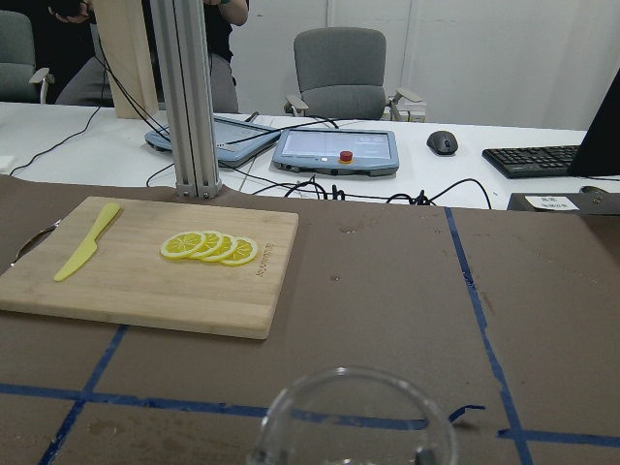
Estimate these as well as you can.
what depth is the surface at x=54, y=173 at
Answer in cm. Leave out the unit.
102.0

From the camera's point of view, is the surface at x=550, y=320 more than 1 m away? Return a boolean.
false

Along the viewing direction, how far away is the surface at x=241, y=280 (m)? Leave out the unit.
0.533

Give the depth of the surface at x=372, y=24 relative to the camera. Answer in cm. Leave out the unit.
231.8

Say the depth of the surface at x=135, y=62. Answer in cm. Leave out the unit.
124.5

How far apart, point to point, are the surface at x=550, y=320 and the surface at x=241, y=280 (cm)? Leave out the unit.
36.1

